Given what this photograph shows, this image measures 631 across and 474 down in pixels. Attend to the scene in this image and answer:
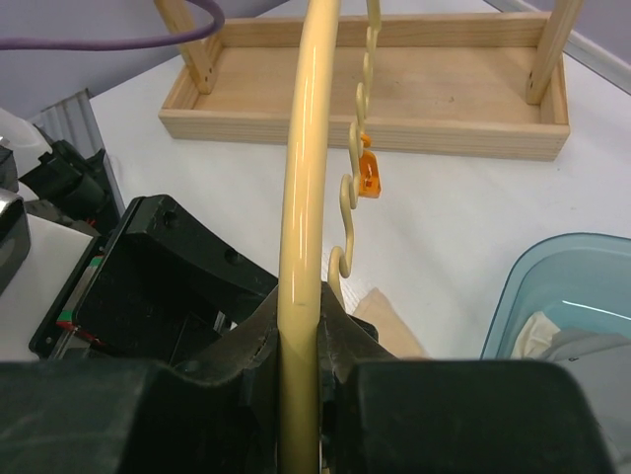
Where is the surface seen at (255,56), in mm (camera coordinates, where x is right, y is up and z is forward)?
(-111, 329, 697)

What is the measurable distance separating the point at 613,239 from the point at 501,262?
0.378 feet

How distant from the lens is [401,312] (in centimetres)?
44.6

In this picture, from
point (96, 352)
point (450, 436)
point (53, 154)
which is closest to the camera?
point (450, 436)

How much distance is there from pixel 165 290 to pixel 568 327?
40.3 cm

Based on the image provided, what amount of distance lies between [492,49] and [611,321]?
447mm

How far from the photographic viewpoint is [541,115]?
0.533m

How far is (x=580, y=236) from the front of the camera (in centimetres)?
37.3

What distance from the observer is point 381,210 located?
51.4 cm

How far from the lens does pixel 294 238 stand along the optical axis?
0.343 feet

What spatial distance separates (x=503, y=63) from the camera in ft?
1.963

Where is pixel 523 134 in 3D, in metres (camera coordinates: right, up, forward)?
(0.256, 0.131, 0.482)

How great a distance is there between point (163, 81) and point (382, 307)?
1.903ft

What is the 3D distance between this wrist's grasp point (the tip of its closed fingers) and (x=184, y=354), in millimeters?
76

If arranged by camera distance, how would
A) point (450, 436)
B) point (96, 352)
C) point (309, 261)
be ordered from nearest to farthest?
point (450, 436) < point (309, 261) < point (96, 352)

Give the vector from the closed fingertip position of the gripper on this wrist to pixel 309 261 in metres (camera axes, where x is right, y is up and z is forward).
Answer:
(0.003, 0.014, -0.045)

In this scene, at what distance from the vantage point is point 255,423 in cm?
7.2

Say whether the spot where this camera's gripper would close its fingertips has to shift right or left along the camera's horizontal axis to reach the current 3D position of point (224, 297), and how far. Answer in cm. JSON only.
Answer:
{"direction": "left", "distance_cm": 3.8}

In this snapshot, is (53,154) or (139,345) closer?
(139,345)

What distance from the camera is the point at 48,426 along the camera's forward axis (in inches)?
1.24

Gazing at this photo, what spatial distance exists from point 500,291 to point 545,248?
0.083 metres

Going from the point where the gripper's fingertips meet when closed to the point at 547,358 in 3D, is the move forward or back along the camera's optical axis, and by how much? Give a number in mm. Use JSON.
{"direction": "forward", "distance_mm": 209}

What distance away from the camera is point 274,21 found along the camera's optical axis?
66.2 cm

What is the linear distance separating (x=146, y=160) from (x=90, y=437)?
66.2cm

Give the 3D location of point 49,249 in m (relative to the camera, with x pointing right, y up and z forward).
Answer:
(-0.104, -0.004, 0.150)

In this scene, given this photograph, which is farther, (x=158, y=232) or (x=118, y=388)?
(x=158, y=232)

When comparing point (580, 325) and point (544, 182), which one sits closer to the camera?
point (580, 325)
